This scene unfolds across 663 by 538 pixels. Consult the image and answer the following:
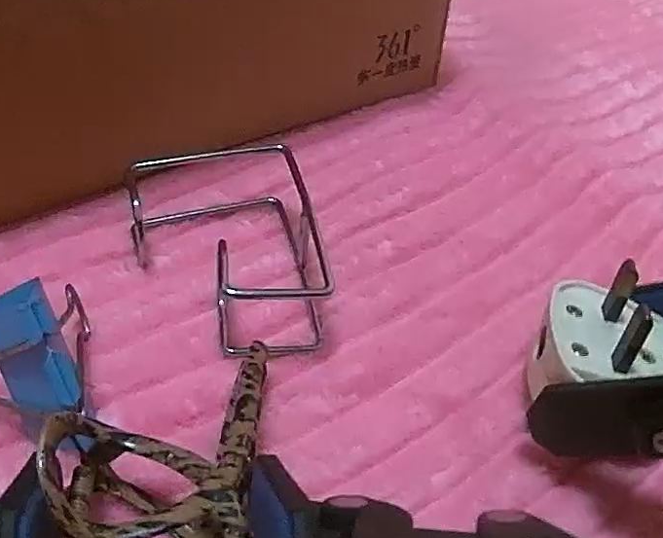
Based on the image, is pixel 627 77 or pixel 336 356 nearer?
pixel 336 356

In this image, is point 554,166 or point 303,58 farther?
point 554,166

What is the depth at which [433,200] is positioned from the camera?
0.878 feet

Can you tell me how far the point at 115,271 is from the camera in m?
0.221

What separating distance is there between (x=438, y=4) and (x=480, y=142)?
0.203 ft

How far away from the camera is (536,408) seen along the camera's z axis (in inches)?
6.95

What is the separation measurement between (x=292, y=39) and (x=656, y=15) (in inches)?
14.67

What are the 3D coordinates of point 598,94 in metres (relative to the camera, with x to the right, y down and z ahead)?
(0.145, -0.090, 0.361)

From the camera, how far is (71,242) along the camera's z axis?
229mm

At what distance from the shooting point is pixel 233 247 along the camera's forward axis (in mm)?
237

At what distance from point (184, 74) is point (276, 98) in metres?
0.045

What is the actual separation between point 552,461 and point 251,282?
0.106 metres

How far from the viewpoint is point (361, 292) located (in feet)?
0.750

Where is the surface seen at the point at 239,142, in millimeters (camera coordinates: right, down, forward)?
(-35, -49, 277)

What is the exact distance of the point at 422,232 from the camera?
0.253 meters

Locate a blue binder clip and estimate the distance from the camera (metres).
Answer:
(25, 346), 0.158 metres

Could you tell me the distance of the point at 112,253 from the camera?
0.228 meters

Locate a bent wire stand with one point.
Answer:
(277, 293)

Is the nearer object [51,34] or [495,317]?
[51,34]
